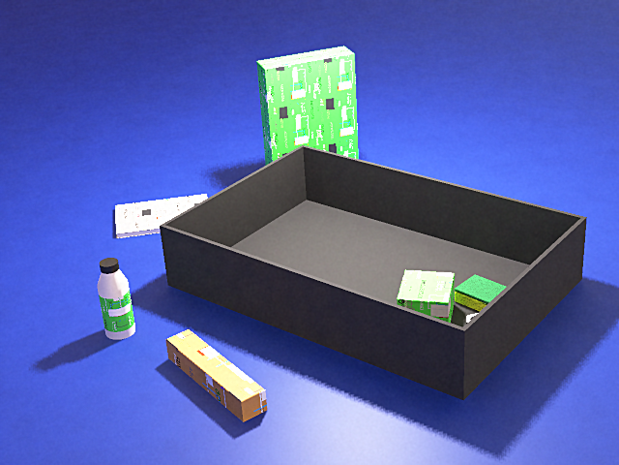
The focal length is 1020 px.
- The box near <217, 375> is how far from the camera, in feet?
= 4.9
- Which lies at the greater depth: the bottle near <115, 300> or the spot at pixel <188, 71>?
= spot at pixel <188, 71>
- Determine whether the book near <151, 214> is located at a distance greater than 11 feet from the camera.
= No
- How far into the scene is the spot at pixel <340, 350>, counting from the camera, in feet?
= 5.2
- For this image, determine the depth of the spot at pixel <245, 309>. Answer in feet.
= 5.6
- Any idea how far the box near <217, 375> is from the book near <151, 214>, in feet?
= 2.0
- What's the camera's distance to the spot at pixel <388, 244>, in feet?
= 6.2
